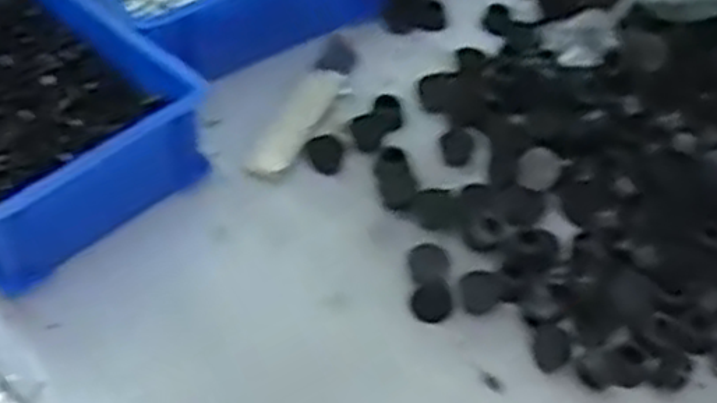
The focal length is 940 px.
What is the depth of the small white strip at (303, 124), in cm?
59.8
